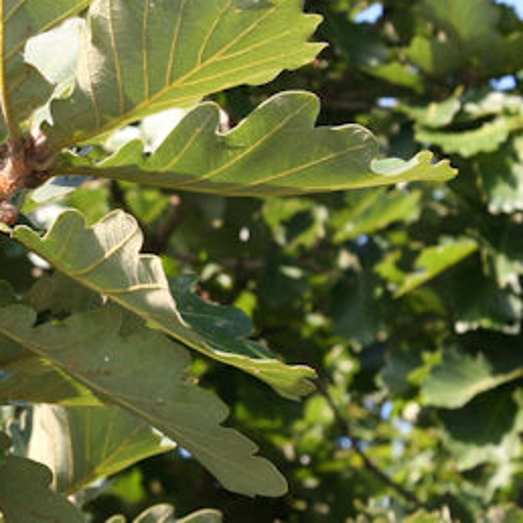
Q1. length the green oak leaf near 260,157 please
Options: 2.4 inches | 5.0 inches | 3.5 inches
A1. 5.0 inches

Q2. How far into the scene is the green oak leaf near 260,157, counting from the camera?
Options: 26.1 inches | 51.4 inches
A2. 26.1 inches

